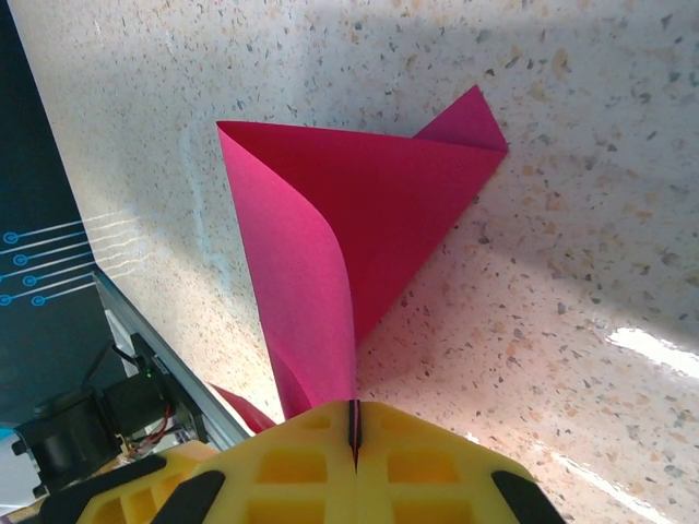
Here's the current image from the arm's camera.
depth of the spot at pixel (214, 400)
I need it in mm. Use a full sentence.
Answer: As far as I can tell, the spot at pixel (214, 400) is 399 millimeters from the camera.
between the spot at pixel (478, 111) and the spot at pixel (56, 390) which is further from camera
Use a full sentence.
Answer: Of the spot at pixel (478, 111) and the spot at pixel (56, 390), the one sitting further away is the spot at pixel (56, 390).
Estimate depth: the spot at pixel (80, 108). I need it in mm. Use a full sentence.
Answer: The range from the camera to the spot at pixel (80, 108) is 412 millimeters.
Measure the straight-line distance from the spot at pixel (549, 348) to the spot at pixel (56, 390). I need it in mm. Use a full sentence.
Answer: The actual distance between the spot at pixel (549, 348) and the spot at pixel (56, 390) is close to 876 millimeters.
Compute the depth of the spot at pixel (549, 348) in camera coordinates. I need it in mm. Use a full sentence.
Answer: The estimated depth of the spot at pixel (549, 348) from the camera is 113 millimeters.
